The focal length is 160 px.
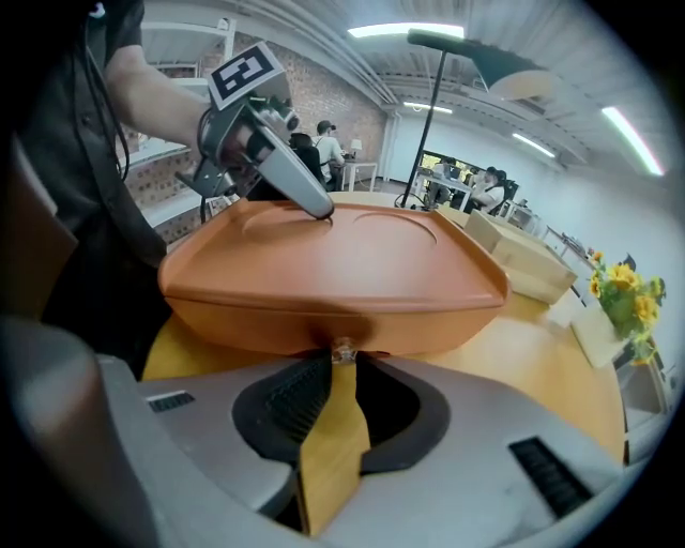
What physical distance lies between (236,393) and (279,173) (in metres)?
0.162

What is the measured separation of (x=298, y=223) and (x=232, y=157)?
93 millimetres

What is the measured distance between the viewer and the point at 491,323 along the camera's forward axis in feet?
0.572

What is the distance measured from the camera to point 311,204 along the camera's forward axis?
0.501 feet

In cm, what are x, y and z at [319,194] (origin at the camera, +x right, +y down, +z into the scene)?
(-2.4, -7.7, 14.8)

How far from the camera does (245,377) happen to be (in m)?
0.061

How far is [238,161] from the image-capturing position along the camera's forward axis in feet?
0.397

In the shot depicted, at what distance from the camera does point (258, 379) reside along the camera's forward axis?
61 millimetres

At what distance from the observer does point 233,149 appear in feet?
0.355

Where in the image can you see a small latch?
(343, 349)

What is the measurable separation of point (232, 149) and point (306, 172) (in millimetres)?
74

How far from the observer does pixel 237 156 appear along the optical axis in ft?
0.379

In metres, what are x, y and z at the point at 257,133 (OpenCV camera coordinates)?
(-0.075, -0.121, 0.103)

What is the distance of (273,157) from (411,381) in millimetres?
186

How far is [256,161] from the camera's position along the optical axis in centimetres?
11.8
